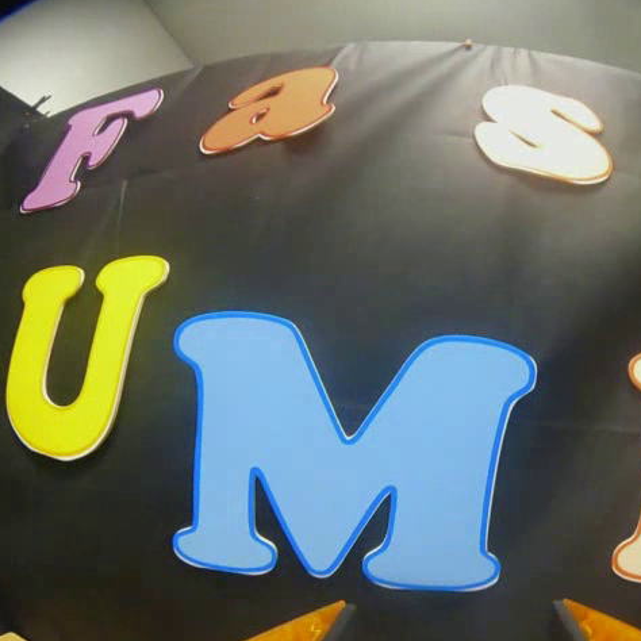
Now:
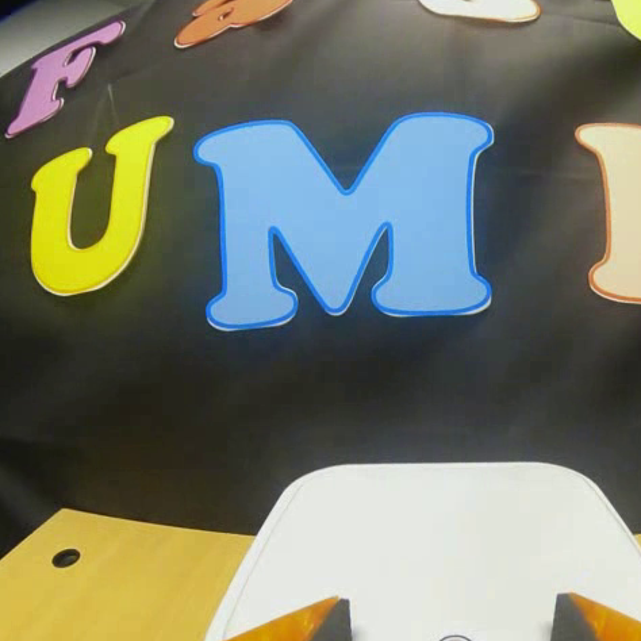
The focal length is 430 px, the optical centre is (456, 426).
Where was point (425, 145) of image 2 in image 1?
[450, 385]
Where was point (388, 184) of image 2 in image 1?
[399, 436]
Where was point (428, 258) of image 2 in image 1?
[433, 532]
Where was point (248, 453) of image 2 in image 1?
out of view
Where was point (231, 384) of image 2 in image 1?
[199, 615]
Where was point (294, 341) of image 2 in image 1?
[270, 593]
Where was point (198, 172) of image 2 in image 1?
[177, 366]
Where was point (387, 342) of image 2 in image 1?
[375, 616]
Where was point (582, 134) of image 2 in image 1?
[636, 368]
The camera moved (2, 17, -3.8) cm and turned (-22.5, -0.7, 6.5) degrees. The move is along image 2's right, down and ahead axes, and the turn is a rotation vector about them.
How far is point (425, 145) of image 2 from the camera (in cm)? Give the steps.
Match in image 1: (450, 385)
Lens distortion: too large to triangulate
Estimated depth ≈ 39.4 cm
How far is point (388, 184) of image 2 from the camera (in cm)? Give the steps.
Match in image 1: (399, 436)
Lens distortion: too large to triangulate
Estimated depth ≈ 41.0 cm
